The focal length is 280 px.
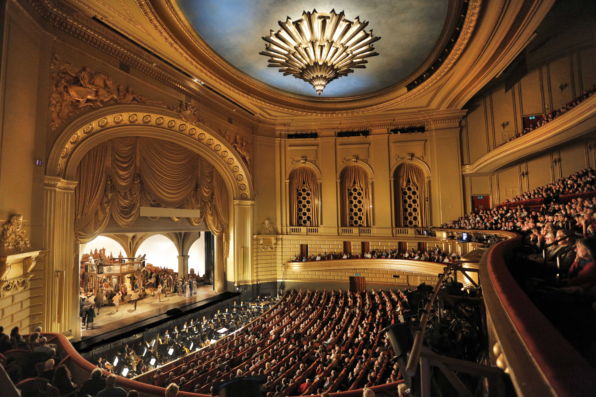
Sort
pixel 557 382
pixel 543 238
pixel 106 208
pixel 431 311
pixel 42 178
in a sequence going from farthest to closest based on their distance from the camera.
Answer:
1. pixel 106 208
2. pixel 42 178
3. pixel 543 238
4. pixel 431 311
5. pixel 557 382

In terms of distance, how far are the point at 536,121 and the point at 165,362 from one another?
15.5 metres

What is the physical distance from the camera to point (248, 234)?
14.7 meters

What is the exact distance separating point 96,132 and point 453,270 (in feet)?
34.2

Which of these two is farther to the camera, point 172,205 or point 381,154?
point 381,154

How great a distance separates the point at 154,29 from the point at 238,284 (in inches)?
436

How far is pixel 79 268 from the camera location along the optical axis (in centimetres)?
883

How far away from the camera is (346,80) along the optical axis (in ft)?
40.4

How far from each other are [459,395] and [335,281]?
1412 centimetres

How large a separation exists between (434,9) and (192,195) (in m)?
11.2

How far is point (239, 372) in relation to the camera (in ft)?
17.8

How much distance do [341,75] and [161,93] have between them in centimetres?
671

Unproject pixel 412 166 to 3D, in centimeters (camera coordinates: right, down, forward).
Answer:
(620, -171, 1526)

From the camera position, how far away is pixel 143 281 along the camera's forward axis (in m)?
15.0

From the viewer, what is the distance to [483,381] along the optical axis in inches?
59.4

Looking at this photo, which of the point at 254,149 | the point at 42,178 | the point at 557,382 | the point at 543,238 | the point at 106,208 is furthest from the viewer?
the point at 254,149

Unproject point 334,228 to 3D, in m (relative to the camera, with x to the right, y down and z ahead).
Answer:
(1.99, 1.66, 15.55)

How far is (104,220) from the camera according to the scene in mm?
9438

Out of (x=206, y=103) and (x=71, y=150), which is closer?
(x=71, y=150)

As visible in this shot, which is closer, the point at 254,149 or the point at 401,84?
the point at 401,84

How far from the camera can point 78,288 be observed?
8.60 m

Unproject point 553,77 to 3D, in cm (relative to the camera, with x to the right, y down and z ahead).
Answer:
(920, -435, 1018)

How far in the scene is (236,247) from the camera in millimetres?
14266
